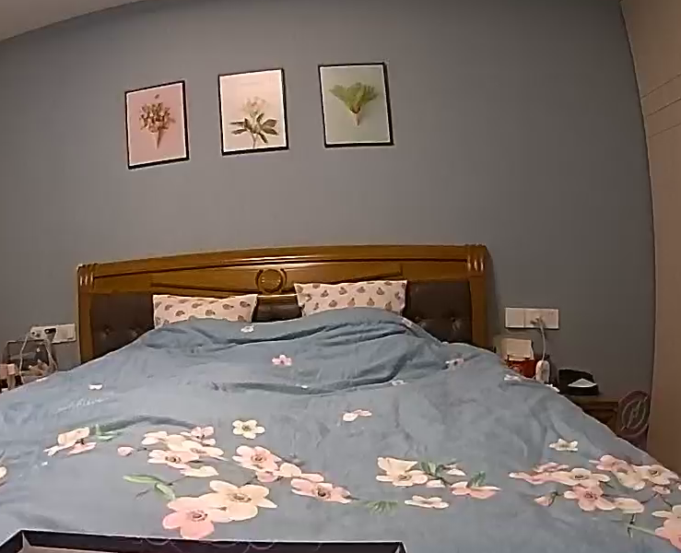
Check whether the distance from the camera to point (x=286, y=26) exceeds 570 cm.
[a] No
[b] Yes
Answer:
a
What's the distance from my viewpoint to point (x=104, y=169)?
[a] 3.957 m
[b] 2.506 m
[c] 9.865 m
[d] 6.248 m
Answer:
b
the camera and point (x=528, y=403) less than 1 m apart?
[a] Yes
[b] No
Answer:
b
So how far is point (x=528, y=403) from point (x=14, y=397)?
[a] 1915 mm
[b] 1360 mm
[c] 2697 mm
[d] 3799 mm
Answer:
b
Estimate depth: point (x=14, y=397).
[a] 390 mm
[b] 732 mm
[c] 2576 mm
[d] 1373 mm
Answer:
d
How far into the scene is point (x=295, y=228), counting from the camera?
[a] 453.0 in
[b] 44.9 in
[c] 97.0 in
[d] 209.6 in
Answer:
c
